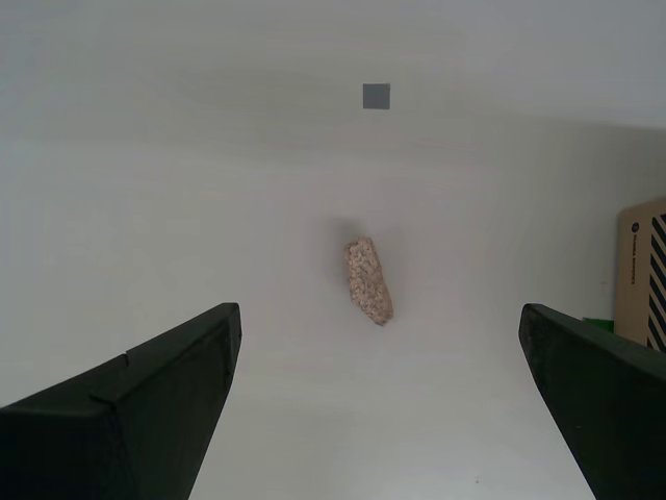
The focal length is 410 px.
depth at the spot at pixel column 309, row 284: 327 millimetres.
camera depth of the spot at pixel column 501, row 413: 318 millimetres.
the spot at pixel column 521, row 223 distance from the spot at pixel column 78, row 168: 367 millimetres.
